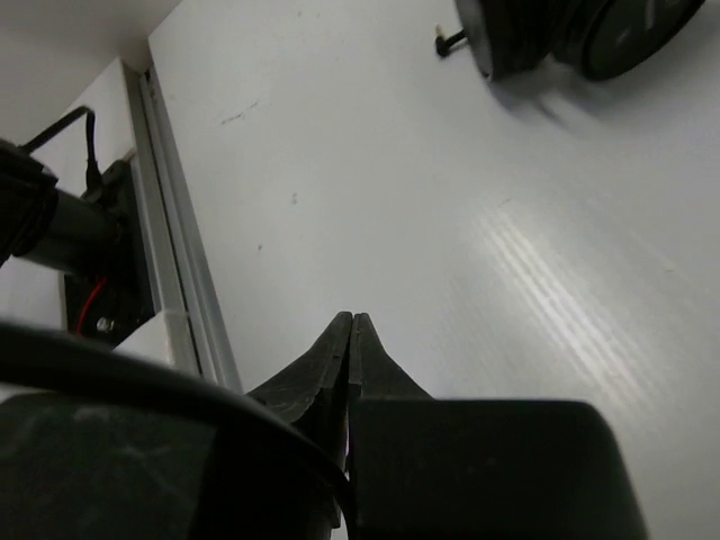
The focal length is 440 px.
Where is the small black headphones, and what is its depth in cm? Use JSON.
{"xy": [601, 38], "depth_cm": 18.2}
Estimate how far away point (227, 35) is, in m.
0.429
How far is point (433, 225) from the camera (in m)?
0.236
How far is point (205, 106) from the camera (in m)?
0.403
